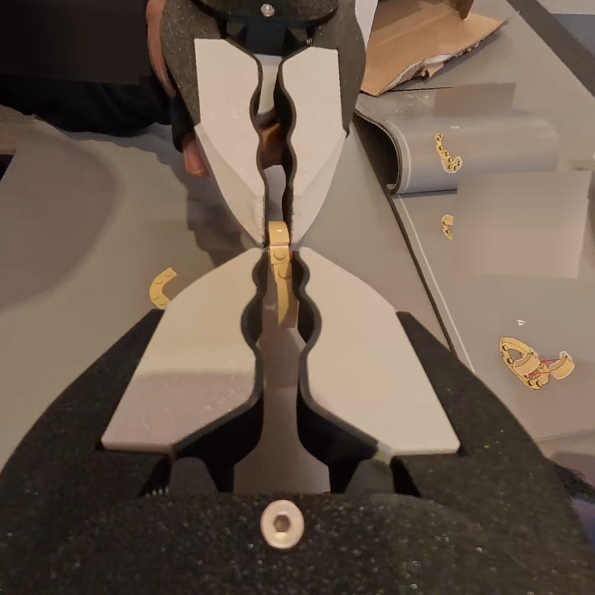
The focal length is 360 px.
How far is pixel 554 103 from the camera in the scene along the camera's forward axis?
37.7 centimetres

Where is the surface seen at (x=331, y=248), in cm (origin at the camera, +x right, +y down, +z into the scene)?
(2.4, -3.6, 25.9)

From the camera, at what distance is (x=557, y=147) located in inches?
10.89

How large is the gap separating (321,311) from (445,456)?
43 mm

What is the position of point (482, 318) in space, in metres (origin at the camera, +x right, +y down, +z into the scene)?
(0.118, 0.013, 0.237)

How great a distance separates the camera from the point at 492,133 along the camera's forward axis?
0.273m

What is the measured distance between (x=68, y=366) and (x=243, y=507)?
192 mm

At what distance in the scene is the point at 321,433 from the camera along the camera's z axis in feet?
0.239

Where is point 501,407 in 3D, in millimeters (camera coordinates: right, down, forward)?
(40, 22, 74)

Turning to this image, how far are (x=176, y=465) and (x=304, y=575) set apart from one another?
0.026m

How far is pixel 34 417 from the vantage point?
186mm

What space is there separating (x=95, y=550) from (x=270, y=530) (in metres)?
0.023

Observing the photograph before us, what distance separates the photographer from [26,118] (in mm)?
1499

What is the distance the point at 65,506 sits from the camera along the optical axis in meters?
0.055

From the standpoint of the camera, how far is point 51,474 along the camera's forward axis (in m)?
0.058

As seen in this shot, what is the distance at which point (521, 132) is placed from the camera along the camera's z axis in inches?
10.86
